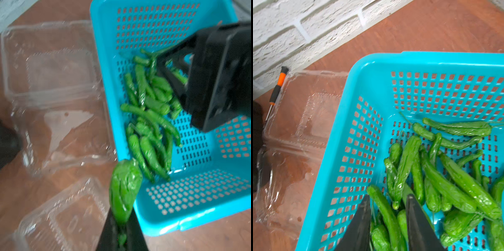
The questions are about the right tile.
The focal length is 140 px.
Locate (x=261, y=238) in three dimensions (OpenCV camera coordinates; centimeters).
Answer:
(-19.2, 17.4, 25.5)

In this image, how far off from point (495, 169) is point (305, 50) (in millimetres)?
460

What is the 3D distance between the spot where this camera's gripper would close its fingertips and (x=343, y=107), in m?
0.11

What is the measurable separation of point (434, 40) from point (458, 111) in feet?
0.60

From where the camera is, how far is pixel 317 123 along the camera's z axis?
300 millimetres

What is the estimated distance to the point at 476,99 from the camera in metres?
0.17

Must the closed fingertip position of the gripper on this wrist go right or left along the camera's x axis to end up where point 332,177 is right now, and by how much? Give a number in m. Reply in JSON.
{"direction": "left", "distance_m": 0.057}

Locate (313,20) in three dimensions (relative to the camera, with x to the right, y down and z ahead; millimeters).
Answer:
(-143, -220, 330)

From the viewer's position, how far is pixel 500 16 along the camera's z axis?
27.1cm

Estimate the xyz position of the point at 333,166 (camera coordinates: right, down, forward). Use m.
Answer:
(-0.046, 0.040, 0.152)

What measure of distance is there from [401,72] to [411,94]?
36 mm

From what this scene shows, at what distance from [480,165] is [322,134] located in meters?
0.28

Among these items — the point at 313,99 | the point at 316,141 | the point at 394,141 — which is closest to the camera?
the point at 394,141

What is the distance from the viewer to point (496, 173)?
7.36 inches

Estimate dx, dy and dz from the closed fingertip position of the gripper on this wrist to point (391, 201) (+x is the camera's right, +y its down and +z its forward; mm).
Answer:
(10, 56, 115)

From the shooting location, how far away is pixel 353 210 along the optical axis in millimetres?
190

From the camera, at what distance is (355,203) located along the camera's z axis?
190mm

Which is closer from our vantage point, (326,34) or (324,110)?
(324,110)

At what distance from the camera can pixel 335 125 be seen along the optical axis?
0.16 meters

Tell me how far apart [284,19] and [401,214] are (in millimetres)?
403

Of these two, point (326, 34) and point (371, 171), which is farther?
point (326, 34)

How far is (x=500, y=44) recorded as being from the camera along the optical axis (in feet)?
0.83

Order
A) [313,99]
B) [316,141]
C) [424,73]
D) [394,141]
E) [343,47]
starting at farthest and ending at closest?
1. [343,47]
2. [313,99]
3. [316,141]
4. [394,141]
5. [424,73]

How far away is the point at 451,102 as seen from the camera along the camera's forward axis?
19.4cm

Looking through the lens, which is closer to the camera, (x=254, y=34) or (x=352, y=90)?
(x=352, y=90)

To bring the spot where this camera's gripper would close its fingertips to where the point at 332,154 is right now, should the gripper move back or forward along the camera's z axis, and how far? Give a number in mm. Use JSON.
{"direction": "forward", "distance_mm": 58}

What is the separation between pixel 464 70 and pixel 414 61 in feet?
0.19
